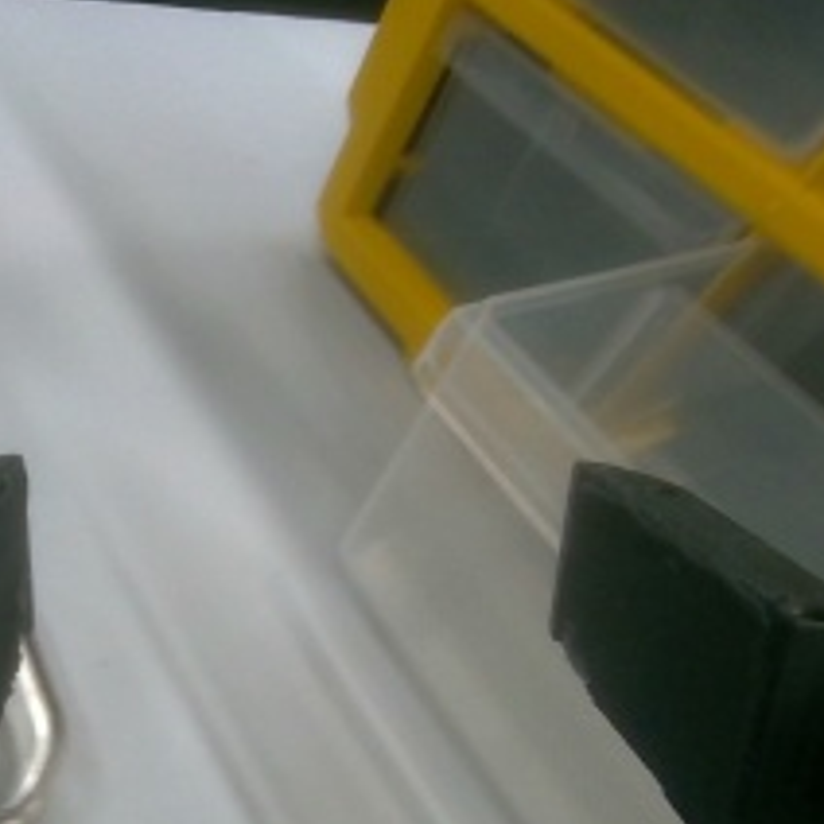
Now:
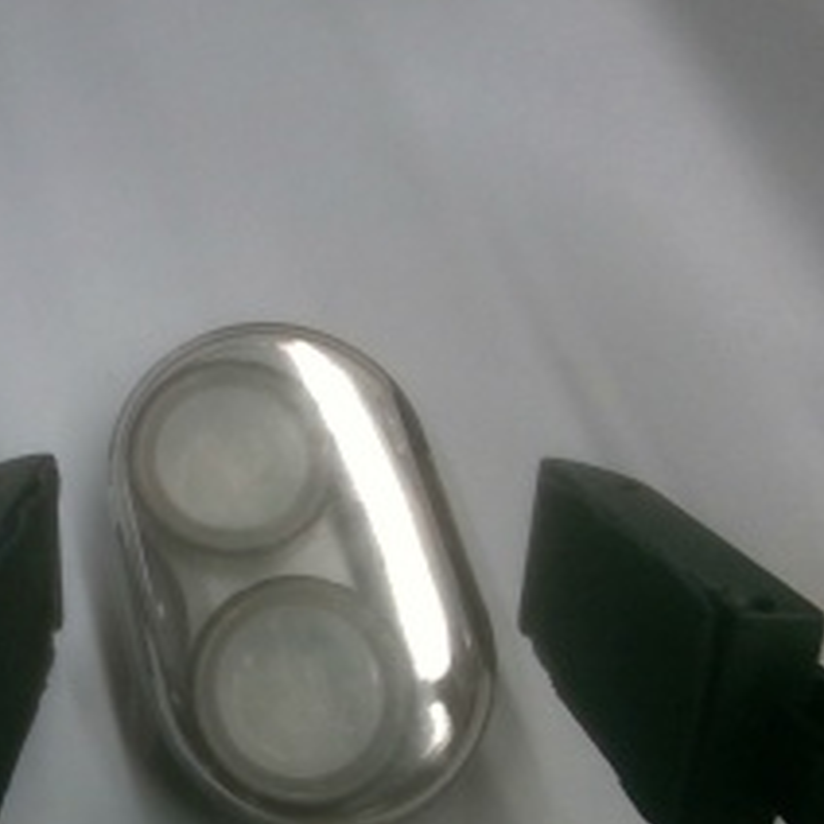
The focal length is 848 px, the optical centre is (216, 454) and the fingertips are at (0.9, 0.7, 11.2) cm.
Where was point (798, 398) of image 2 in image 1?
[264, 592]
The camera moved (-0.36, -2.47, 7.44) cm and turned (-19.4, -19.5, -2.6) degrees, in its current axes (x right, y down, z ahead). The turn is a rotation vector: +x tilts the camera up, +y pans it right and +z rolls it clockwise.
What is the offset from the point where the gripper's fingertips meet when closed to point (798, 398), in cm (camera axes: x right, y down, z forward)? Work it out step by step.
Same point in image 1: (264, 592)
Lens distortion: small
Without the rotation = (264, 592) rotated by (19.4, 19.5, 2.6) degrees = (575, 308)
Disparity in x = 575 − 798 = -223 px
Pixels from centre = 575 − 216 = 359 px
Depth = (focal length × move right − pixels from centre × move ahead) ÷ disparity = (848 × (-0.36) − 359 × 7.44) ÷ (-223) = (-305.28 − 2670.96) ÷ (-223) = -2976.24 ÷ (-223) = 13.3 cm
Right of the camera = (x − centre x) × depth ÷ focal length = (798 − 216) × 13.3 ÷ 848 = 9.1 cm
Down from the camera = (y − centre y) × depth ÷ focal length = (398 − 454) × 13.3 ÷ 848 = -0.9 cm
From the fingertips = (right, down, depth) − fingertips = (9.1, -0.9, 13.3) − (0.9, 0.7, 11.2) = (8.2, -1.6, 2.1) cm
Between the fingers? no
